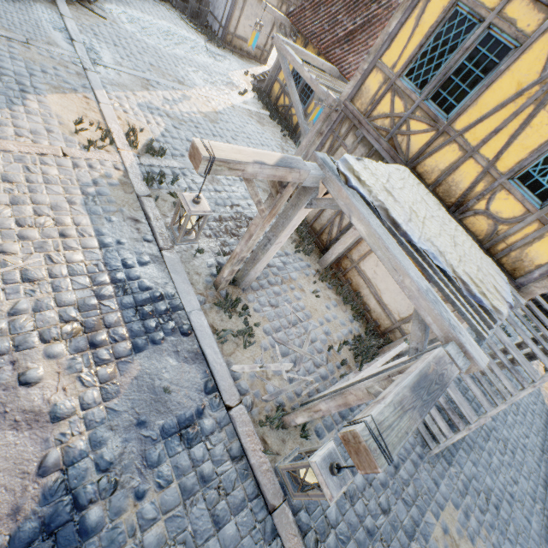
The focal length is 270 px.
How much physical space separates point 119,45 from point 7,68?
429cm

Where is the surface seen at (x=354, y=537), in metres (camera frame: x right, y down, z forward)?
(1.20, 3.96, 4.12)

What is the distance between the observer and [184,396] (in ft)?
13.3

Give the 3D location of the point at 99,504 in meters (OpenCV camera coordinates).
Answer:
(-1.93, 2.56, 3.04)

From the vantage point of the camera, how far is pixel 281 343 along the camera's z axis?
540 centimetres

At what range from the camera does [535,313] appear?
261 inches

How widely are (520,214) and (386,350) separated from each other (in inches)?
145

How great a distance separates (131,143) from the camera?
642 centimetres

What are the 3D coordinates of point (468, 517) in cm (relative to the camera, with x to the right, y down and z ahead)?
(379, 474, 533)

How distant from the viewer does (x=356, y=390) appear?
3258 millimetres

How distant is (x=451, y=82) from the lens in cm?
508

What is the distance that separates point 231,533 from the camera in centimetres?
345

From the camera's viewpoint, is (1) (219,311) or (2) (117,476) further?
(1) (219,311)

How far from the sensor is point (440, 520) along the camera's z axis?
5.00 m

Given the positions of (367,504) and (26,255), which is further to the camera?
(367,504)

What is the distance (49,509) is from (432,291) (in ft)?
15.5

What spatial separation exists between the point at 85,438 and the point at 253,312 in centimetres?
316

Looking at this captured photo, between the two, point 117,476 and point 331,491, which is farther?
point 117,476

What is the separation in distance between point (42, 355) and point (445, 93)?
25.7 feet

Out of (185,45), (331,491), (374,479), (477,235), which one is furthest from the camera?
(185,45)

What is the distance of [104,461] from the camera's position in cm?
325

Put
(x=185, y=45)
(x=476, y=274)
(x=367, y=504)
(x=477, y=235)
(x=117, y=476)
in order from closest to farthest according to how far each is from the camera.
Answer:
(x=117, y=476) → (x=476, y=274) → (x=367, y=504) → (x=477, y=235) → (x=185, y=45)

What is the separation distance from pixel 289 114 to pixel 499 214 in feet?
31.9
